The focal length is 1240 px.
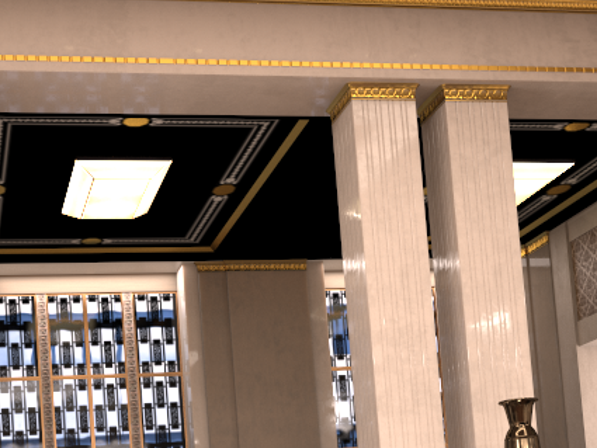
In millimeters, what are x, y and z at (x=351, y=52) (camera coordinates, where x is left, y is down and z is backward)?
(-528, -1699, -13390)

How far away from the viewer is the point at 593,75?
14094 mm

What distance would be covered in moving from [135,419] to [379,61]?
808 centimetres

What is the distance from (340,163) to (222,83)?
5.17 ft

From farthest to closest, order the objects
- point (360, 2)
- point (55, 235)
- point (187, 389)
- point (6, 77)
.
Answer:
point (187, 389) → point (55, 235) → point (360, 2) → point (6, 77)

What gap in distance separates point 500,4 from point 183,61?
3.53 metres

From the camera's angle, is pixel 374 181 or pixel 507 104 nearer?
pixel 374 181

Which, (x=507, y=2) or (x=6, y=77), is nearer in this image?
(x=6, y=77)

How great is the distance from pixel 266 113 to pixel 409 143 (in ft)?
5.38

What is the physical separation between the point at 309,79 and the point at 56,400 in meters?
7.99

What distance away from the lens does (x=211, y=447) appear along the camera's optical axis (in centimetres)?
1875

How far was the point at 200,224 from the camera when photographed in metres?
18.2

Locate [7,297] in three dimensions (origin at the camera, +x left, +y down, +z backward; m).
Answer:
(4.52, 1.10, -19.23)

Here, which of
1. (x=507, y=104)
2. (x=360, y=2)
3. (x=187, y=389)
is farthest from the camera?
(x=187, y=389)

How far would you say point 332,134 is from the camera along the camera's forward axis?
14806 millimetres

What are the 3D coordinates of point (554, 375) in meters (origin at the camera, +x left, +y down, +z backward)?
(-3.93, 2.32, -19.26)

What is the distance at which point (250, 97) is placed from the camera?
1355 cm

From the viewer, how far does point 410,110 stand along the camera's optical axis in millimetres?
13583

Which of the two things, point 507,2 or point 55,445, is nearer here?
point 507,2

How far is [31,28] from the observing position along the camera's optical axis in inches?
493

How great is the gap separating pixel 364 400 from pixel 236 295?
690 cm

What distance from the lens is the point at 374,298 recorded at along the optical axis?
1285 cm

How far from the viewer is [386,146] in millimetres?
13386
